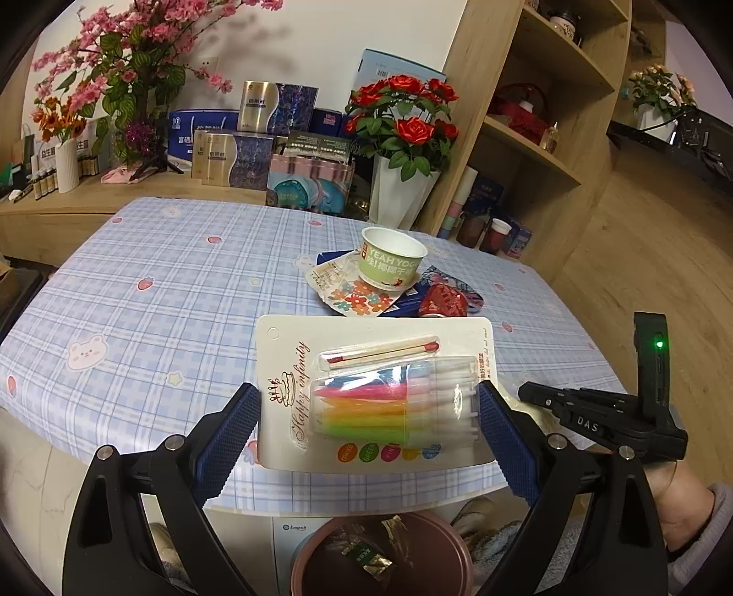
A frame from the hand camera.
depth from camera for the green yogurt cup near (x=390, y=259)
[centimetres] 32.3
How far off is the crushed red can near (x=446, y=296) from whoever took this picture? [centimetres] 40.3
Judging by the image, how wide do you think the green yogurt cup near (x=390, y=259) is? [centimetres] 7.3
